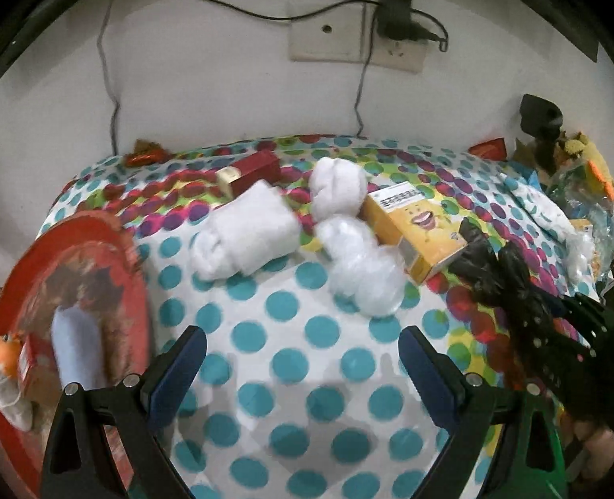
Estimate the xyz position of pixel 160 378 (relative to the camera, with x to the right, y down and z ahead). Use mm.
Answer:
(-49, 43, 63)

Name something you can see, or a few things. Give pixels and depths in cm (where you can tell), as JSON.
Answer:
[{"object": "red round tray", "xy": [117, 244]}, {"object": "blue cloth", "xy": [75, 348]}, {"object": "yellow medicine box", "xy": [415, 229], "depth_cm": 18.5}, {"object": "white sock ball", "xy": [338, 187], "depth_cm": 19.5}, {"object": "white rolled cloth", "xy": [248, 232], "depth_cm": 16.0}, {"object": "dark red box", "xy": [256, 173], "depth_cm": 23.6}]

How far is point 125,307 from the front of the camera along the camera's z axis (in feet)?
0.550

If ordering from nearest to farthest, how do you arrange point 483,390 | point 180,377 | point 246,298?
point 483,390 < point 180,377 < point 246,298

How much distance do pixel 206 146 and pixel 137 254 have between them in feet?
0.762

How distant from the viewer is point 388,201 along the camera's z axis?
0.203 m

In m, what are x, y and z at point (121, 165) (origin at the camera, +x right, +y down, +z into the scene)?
(-0.287, -0.136, 0.286)

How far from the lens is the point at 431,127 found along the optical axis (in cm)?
31.2

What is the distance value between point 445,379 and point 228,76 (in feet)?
1.155

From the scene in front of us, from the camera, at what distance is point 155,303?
0.571 feet

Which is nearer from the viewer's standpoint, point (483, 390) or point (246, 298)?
point (483, 390)

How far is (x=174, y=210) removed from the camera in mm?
237

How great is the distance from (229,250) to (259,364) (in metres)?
0.080

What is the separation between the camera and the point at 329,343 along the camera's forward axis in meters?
0.161

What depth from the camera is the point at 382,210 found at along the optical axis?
0.198 metres

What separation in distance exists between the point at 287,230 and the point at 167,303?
116 millimetres

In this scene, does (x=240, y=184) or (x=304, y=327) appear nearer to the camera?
(x=304, y=327)

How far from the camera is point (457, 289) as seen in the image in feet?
0.607
